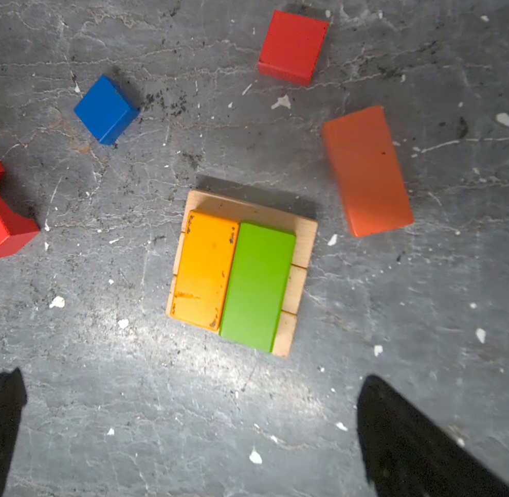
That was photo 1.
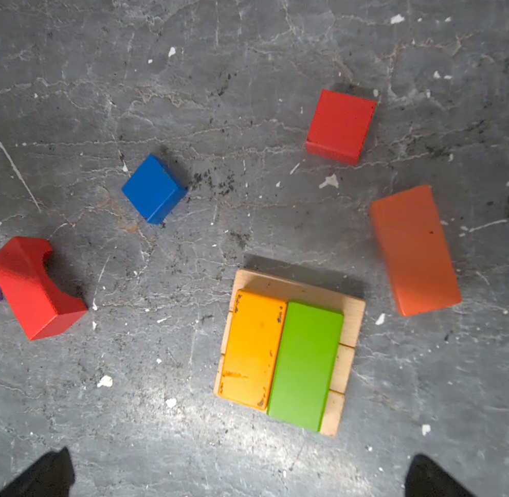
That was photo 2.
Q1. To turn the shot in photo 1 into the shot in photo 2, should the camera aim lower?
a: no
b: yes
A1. a

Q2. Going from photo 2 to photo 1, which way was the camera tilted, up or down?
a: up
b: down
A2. b

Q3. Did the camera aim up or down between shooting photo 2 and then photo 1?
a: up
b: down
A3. b

